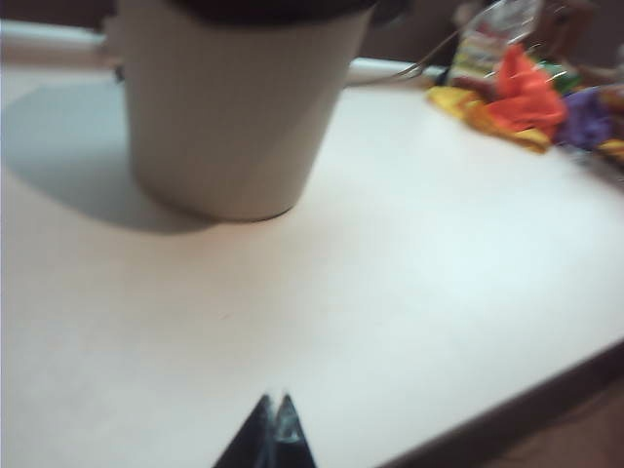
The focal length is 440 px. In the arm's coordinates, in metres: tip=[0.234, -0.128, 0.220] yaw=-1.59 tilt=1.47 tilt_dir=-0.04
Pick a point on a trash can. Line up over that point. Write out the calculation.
Trash can: pixel (229, 117)
Spot straight below the gripper: below the picture
Offset right in the picture ≈ -0.055 m
Offset up in the picture ≈ 0.289 m
Picture right, in the arm's axes = (cos(yaw), sin(yaw)) = (cos(-1.59), sin(-1.59)) = (-0.019, -1.000)
Picture up, in the arm's axes = (-sin(yaw), cos(yaw)) = (1.000, -0.019)
Move = offset right * picture right + offset up * picture up = -0.055 * (-0.019, -1.000) + 0.289 * (1.000, -0.019) = (0.290, 0.050) m
Goal = tip + move = (0.234, -0.128) + (0.290, 0.050) = (0.524, -0.078) m
Length of the move = sqrt(0.290^2 + 0.050^2) = 0.294 m
Lined up before moving (within 0.02 m)? 0.294 >= 0.02, so no
